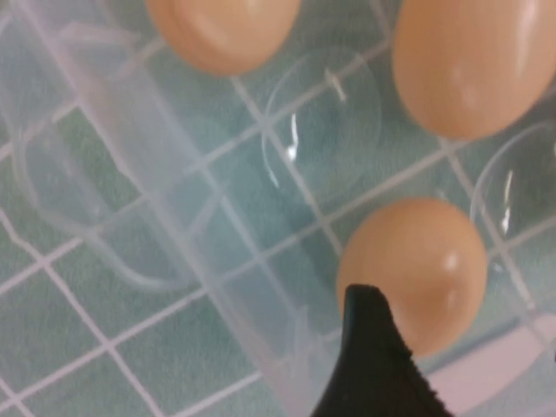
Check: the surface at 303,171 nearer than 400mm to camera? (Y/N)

Y

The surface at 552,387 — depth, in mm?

187mm

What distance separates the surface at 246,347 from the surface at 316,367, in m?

0.026m

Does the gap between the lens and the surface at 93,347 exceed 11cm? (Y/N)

Y

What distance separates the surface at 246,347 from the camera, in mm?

189mm

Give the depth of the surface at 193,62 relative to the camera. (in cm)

13.9cm

